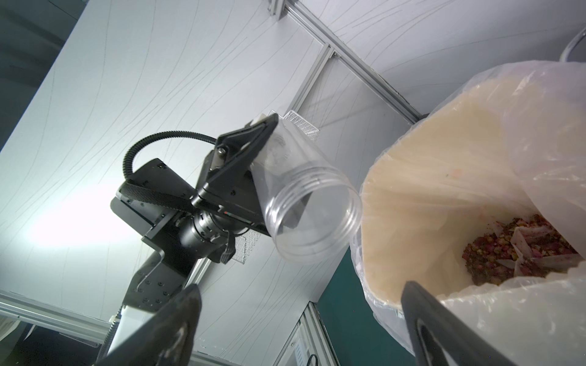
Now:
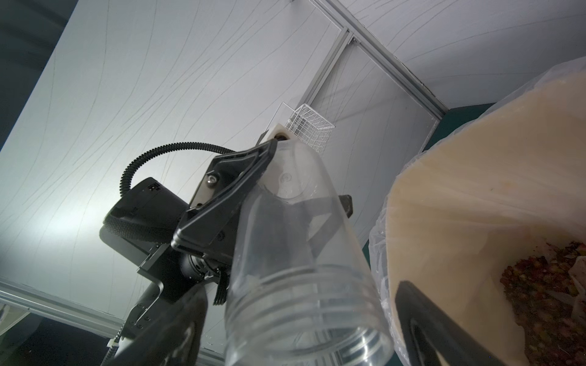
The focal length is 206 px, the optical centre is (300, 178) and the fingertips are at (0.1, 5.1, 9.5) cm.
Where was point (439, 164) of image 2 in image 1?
[403, 156]
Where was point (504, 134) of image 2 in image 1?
[449, 128]
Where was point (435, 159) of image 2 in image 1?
[399, 152]
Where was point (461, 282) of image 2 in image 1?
[424, 253]
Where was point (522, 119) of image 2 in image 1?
[458, 115]
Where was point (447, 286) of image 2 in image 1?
[411, 254]
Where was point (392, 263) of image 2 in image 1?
[366, 236]
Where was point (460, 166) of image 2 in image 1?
[419, 156]
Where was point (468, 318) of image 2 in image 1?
[430, 279]
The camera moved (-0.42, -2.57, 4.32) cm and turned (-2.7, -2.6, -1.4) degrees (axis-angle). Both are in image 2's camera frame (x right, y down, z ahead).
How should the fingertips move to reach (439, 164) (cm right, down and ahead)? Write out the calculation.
Same point in image 1: (403, 156)
Lens distortion: small
Corrected for the turn = (403, 156) rotated by (2.7, 2.6, 1.4) degrees = (416, 148)
Shift in x = 416 - 439 = -23 px
Pixels from centre = 416 - 300 = 116 px
Depth = (focal length · move right - pixels from centre · move ahead) / shift = (206 · (-0.42) - 116 · 4.32) / (-23) = (-86.52 - 501.12) / (-23) = -587.64 / (-23) = 25.5 cm
Right of the camera = (x - centre x) · depth / focal length = (439 - 300) · 25.5 / 206 = 17.2 cm
Down from the camera = (y - centre y) · depth / focal length = (164 - 178) · 25.5 / 206 = -1.7 cm
Offset = (right, down, depth) - fingertips = (17.2, -1.7, 25.5) - (0.1, 5.1, 9.5) = (17.1, -6.8, 16.0) cm
Between the fingers? no
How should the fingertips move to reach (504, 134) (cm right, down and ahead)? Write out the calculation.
Same point in image 1: (449, 128)
Lens distortion: small
Corrected for the turn = (449, 128) rotated by (2.7, 2.6, 1.4) degrees = (467, 120)
Shift in x = 467 - 504 = -37 px
Pixels from centre = 467 - 300 = 167 px
Depth = (focal length · move right - pixels from centre · move ahead) / shift = (206 · (-0.42) - 167 · 4.32) / (-37) = (-86.52 - 721.44) / (-37) = -807.96 / (-37) = 21.8 cm
Right of the camera ≈ 21.7 cm
Down from the camera ≈ -4.3 cm
Offset = (right, down, depth) - fingertips = (21.7, -4.3, 21.8) - (0.1, 5.1, 9.5) = (21.6, -9.4, 12.3) cm
Between the fingers? no
